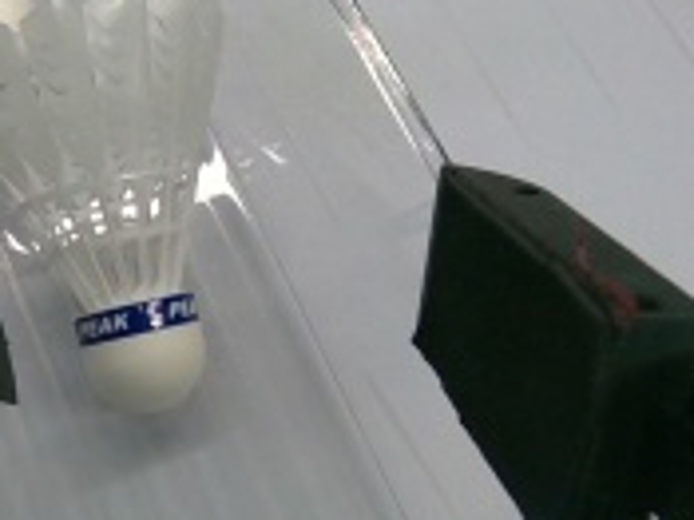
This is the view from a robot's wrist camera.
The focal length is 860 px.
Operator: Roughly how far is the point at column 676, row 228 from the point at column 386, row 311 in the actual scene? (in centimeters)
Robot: 8.5
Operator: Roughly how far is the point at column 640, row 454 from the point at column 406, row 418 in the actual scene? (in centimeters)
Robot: 11.9
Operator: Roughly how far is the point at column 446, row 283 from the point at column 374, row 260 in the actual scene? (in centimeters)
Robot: 10.7
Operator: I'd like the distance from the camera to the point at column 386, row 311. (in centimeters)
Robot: 21.4
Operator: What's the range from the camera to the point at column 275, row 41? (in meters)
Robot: 0.232
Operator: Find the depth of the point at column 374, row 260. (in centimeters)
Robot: 21.8
